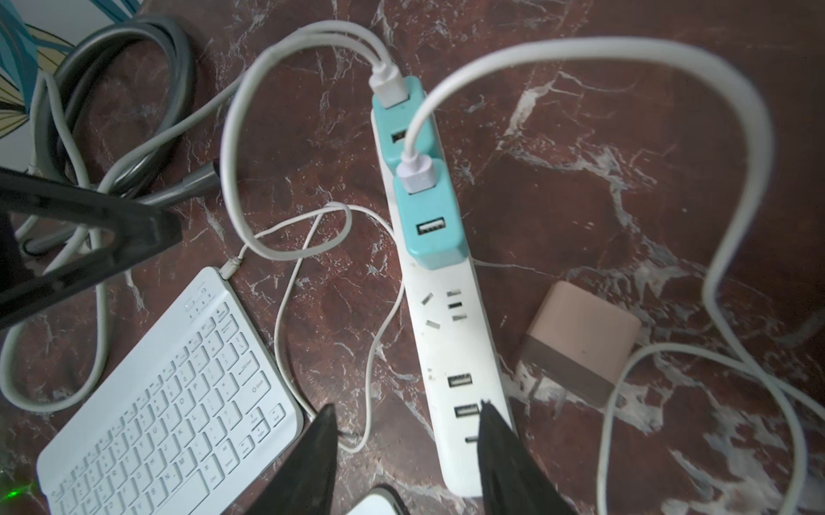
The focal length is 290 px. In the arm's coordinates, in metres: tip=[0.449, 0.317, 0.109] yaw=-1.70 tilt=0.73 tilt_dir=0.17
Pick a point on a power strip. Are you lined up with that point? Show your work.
Power strip: pixel (451, 339)
Where the gripper would land if lowered straight down: (436, 382)
Gap right in the image ~ 0.009 m
Gap up in the image ~ 0.021 m
Image right, in the arm's axes = (cos(yaw), sin(yaw)) = (cos(-1.70), sin(-1.70)) = (-0.129, -0.992)
Image up, in the arm's axes = (-sin(yaw), cos(yaw)) = (0.992, -0.129)
Move = gap right * image right + gap up * image up = 0.009 * (-0.129, -0.992) + 0.021 * (0.992, -0.129) = (0.020, -0.012) m
Goal = tip + move = (0.449, 0.317) + (0.020, -0.012) = (0.469, 0.305) m
Distance to move = sqrt(0.020**2 + (-0.012)**2) = 0.023 m
Lined up (within 0.02 m)? 0.023 >= 0.02, so no
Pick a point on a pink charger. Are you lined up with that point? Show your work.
Pink charger: pixel (580, 343)
Where the gripper would land if lowered straight down: (436, 382)
Gap right in the image ~ 0.071 m
Gap up in the image ~ 0.020 m
Image right, in the arm's axes = (cos(yaw), sin(yaw)) = (cos(-1.70), sin(-1.70)) = (-0.129, -0.992)
Image up, in the arm's axes = (-sin(yaw), cos(yaw)) = (0.992, -0.129)
Move = gap right * image right + gap up * image up = 0.071 * (-0.129, -0.992) + 0.020 * (0.992, -0.129) = (0.011, -0.073) m
Goal = tip + move = (0.449, 0.317) + (0.011, -0.073) = (0.460, 0.244) m
Distance to move = sqrt(0.011**2 + (-0.073)**2) = 0.074 m
Lined up (within 0.02 m)? 0.074 >= 0.02, so no
